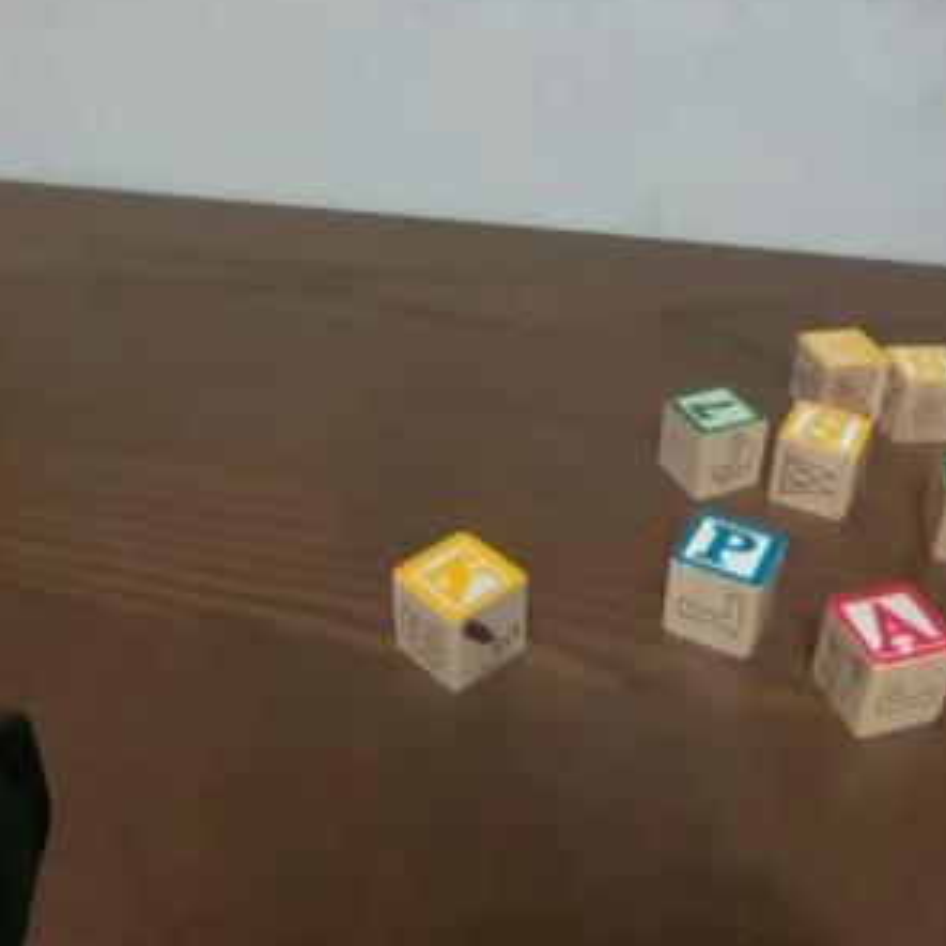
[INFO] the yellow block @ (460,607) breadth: 4.7 centimeters.
